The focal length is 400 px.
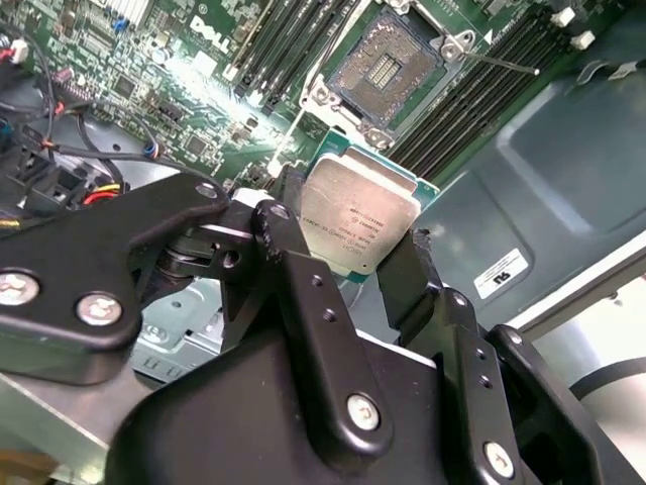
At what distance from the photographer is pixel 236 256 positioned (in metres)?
0.112

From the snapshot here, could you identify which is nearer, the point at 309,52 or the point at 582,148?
the point at 582,148

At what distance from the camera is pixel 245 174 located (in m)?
0.303

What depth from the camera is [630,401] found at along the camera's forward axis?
299mm

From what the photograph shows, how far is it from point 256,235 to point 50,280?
53 mm

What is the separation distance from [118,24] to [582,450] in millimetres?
301

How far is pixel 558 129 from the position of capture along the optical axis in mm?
240

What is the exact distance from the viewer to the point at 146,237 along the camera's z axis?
8.1 cm

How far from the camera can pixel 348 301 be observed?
12.94 inches

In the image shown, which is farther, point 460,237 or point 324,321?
point 460,237

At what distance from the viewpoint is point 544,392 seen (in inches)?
3.92

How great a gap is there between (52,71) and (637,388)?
475 millimetres

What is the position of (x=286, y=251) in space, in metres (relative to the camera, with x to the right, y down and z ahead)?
(-0.008, 0.002, 0.094)

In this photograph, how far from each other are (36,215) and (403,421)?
0.248 meters

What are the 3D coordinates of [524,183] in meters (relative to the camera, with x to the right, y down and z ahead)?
(0.121, -0.034, 0.236)

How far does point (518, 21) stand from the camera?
24.1cm

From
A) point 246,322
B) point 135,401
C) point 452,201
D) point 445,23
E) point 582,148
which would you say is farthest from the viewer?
point 452,201

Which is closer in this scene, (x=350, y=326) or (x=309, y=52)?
(x=350, y=326)

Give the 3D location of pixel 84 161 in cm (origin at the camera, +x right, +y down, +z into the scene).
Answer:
(-16.7, -5.6, 27.9)

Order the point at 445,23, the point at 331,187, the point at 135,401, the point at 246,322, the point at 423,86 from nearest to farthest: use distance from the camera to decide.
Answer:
the point at 135,401 → the point at 246,322 → the point at 331,187 → the point at 445,23 → the point at 423,86

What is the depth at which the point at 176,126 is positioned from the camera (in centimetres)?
28.2

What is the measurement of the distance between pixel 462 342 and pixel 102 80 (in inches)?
10.99

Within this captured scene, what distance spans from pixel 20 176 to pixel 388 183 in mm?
215
